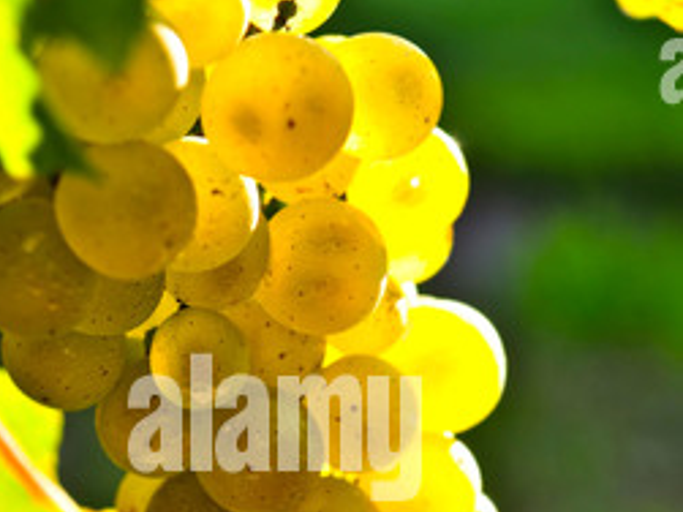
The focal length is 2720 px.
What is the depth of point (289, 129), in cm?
25.7
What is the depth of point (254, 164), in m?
0.261
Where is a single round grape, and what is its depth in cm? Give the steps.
Pixel: (110, 88)
Endpoints: (47, 99), (186, 72)
Span in pixels = sqrt((186 - 47)^2 + (99 - 72)^2) = 142 px
Physical span ≈ 1.2 cm
Depth = focal length * physical span / span in pixels = 2720 * 1.2 / 142 = 23.0 cm
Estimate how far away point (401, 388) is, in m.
0.287
